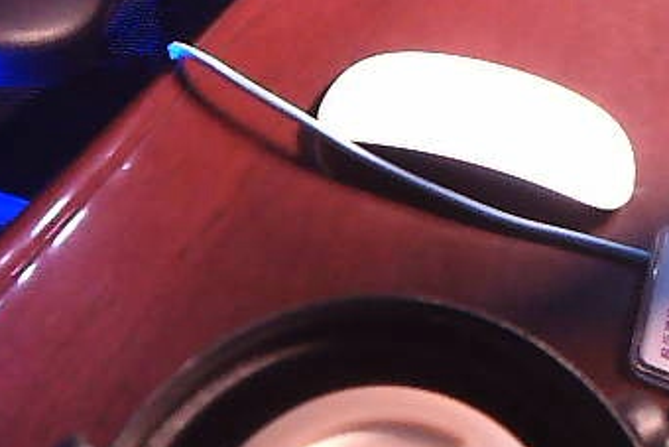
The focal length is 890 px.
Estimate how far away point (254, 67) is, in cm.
34.3
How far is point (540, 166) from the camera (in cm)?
30.6
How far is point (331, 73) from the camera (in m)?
0.349
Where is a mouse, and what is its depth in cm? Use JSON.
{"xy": [425, 111], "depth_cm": 31.9}
